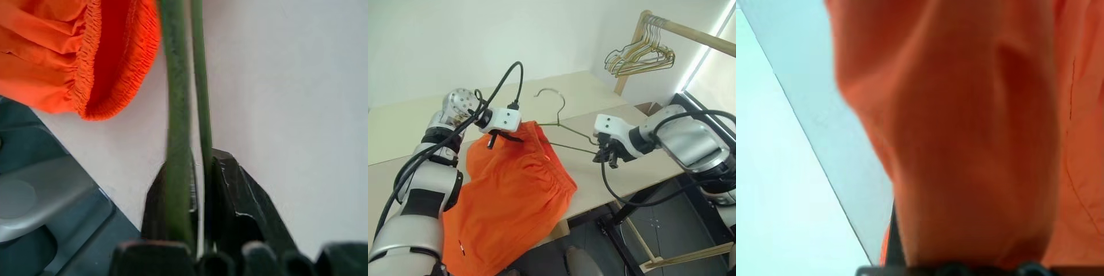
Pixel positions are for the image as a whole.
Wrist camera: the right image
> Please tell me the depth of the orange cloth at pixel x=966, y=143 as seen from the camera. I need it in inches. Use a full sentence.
The orange cloth at pixel x=966, y=143 is at a depth of 2.6 inches.
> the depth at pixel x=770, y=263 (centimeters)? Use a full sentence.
Along the camera's viewing axis, pixel x=770, y=263 is 34.2 centimeters out.
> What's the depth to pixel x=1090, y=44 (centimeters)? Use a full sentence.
The distance from the camera to pixel x=1090, y=44 is 13.2 centimeters.
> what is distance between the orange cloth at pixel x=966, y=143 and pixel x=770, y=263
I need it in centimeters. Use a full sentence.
The real-world distance between the orange cloth at pixel x=966, y=143 and pixel x=770, y=263 is approximately 41.3 centimeters.
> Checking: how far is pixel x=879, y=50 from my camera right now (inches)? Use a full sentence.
In this image, the depth of pixel x=879, y=50 is roughly 3.0 inches.
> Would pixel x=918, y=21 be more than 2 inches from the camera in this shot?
yes
